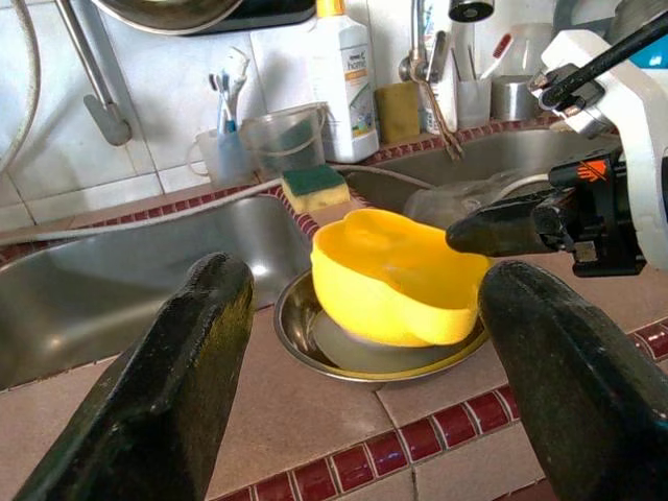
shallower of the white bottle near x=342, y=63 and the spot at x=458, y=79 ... The white bottle near x=342, y=63.
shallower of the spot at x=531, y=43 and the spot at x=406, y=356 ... The spot at x=406, y=356.
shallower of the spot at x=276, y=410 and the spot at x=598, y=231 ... The spot at x=598, y=231.
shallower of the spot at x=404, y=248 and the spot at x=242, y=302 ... The spot at x=242, y=302.
